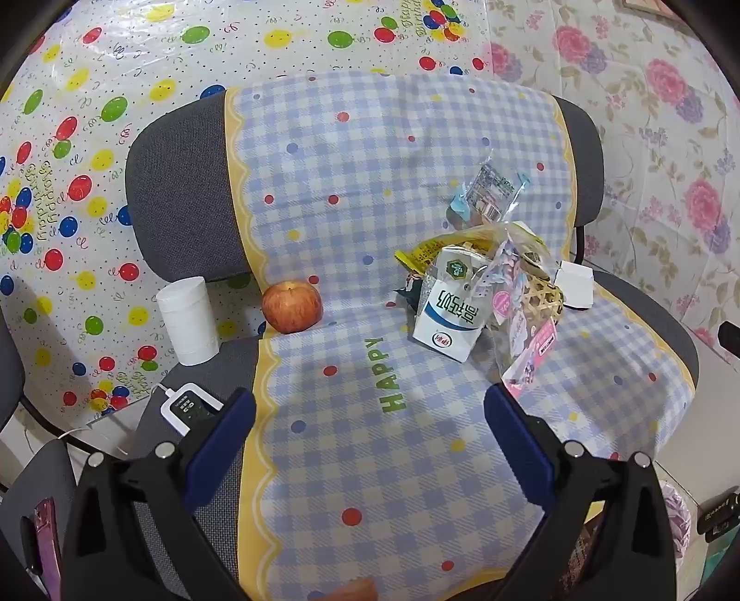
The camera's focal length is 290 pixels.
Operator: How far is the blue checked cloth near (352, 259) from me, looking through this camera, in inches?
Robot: That's 15.7 in.
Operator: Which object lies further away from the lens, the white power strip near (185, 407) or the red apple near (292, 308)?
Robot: The red apple is deeper.
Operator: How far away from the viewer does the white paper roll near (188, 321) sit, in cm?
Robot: Roughly 31.5 cm.
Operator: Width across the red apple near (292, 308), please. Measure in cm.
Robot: Looks like 8.1 cm.
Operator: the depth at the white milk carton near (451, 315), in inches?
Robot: Looks like 11.3 in.
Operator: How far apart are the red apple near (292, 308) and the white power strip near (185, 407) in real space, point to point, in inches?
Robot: Roughly 7.2 in.
